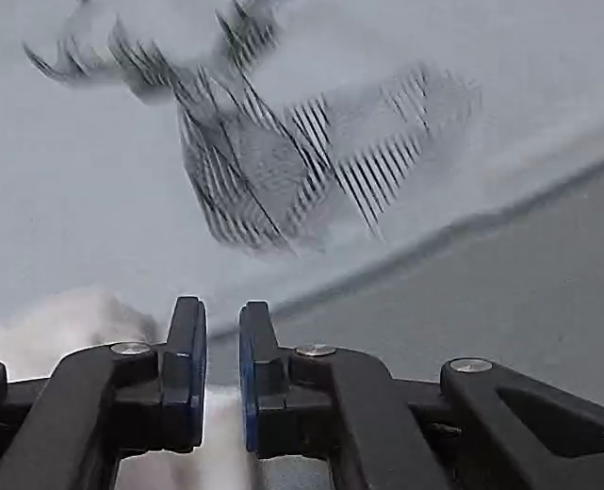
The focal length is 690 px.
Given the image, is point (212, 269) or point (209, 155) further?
point (209, 155)

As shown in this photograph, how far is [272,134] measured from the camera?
292 millimetres

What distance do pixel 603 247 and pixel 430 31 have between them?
0.129 m

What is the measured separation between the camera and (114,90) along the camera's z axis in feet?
1.084

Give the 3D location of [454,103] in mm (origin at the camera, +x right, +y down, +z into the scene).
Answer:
(62, -56, 277)

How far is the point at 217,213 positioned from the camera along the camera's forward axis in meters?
0.277

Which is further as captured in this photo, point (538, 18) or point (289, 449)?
point (538, 18)

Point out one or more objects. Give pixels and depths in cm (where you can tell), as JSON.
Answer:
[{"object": "white garment", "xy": [77, 321]}, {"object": "deer", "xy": [256, 123], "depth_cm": 29.6}]

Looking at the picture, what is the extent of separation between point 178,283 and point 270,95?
0.313 feet

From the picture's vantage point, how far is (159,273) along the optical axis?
0.266 metres

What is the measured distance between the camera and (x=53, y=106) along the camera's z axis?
33.5 centimetres

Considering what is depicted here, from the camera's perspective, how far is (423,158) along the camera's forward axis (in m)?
0.268

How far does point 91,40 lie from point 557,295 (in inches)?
10.61

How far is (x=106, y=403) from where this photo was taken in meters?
0.085

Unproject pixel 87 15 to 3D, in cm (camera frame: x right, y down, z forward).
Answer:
(-12.1, -12.9, 37.1)

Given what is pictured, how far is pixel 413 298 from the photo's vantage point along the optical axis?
23.8 centimetres

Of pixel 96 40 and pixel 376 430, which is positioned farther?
pixel 96 40

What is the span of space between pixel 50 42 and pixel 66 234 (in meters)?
0.141
